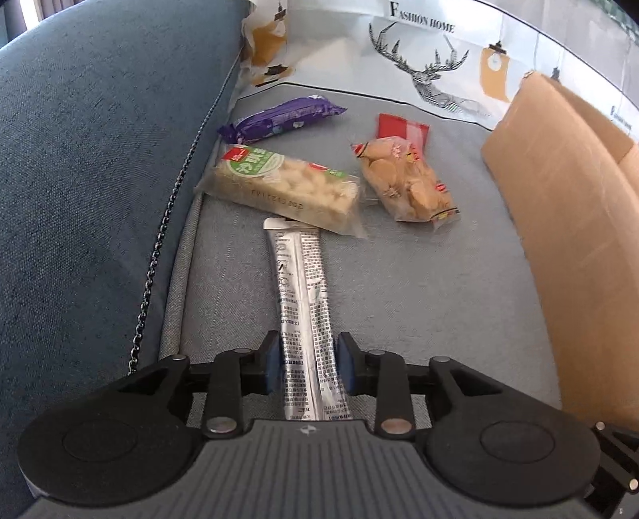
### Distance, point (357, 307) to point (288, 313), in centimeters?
4.9 cm.

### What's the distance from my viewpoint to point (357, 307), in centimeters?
18.5 cm.

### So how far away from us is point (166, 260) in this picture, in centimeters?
16.9 cm.

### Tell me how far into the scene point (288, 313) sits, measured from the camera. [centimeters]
15.8 cm.

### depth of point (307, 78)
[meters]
0.311 m.

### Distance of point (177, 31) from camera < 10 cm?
Nope.

